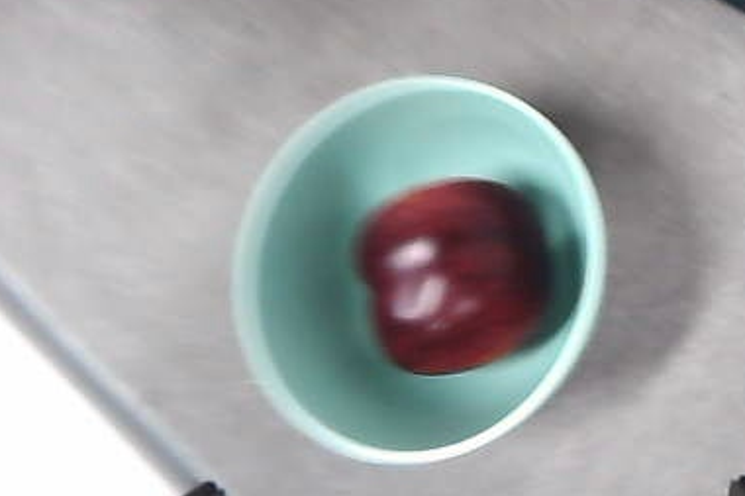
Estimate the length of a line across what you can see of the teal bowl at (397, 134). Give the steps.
Physical size ≈ 11.9 cm
Edges: (418, 77), (418, 461)
Apparent size = 461 − 77 = 384 px
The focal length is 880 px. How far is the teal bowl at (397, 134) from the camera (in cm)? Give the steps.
Depth = focal length × physical size / apparent size = 880 × 11.9 / 384 = 27.3 cm
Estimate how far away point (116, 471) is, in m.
0.36
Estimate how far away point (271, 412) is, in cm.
34.1
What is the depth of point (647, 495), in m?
0.29
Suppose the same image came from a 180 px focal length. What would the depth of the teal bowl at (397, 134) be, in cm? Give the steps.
Depth = focal length × physical size / apparent size = 180 × 11.9 / 384 = 5.6 cm
